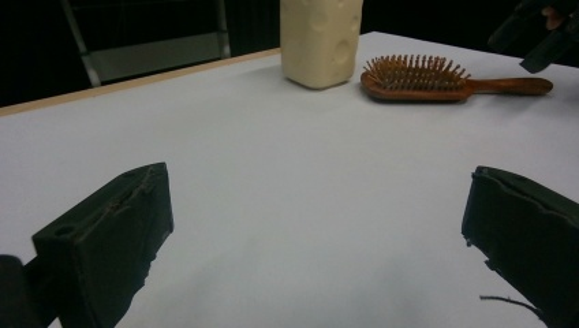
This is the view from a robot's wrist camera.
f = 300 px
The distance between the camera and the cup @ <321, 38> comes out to 34.4 cm.
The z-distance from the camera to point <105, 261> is 6.1 cm.
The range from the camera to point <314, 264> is 16.7 cm.
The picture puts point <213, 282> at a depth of 15.7 cm.
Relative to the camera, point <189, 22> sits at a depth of 168.0 cm.
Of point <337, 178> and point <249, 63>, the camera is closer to point <337, 178>.
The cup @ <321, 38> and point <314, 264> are 27.0 cm apart.
